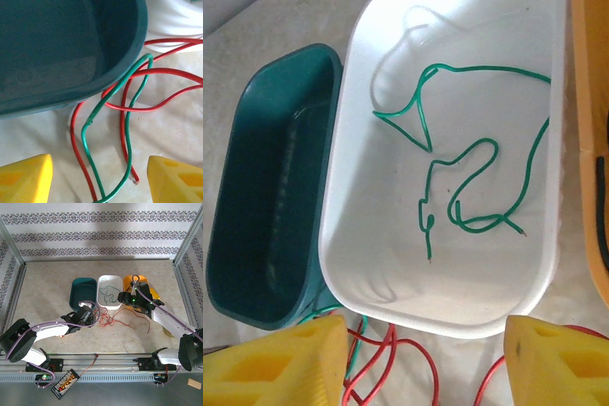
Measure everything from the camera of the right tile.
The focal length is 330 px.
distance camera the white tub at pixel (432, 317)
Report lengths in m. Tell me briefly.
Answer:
In camera coordinates, the white tub at pixel (432, 317) has a depth of 0.184 m.
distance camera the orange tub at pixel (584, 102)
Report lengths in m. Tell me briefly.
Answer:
In camera coordinates, the orange tub at pixel (584, 102) has a depth of 0.149 m.
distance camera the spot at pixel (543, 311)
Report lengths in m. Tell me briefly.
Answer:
In camera coordinates, the spot at pixel (543, 311) has a depth of 0.202 m.
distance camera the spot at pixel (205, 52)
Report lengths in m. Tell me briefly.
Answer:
In camera coordinates, the spot at pixel (205, 52) has a depth of 0.643 m.
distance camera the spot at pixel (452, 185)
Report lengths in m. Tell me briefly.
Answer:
In camera coordinates, the spot at pixel (452, 185) has a depth of 0.258 m.
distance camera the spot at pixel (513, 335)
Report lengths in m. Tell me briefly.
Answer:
In camera coordinates, the spot at pixel (513, 335) has a depth of 0.084 m.
